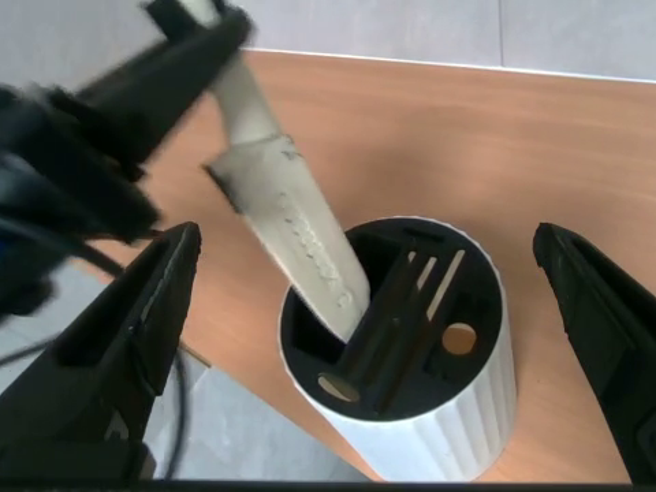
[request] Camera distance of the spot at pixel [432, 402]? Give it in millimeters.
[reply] 239 mm, roughly.
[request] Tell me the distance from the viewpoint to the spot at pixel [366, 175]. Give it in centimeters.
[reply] 67.8 cm from the camera.
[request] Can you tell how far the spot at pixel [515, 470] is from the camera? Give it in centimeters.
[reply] I'd estimate 38.1 cm.
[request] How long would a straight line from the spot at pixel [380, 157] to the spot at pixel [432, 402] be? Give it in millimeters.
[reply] I'd say 506 mm.
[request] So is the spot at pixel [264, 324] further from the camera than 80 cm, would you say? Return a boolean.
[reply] false
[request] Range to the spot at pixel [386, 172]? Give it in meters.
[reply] It's about 0.666 m away.
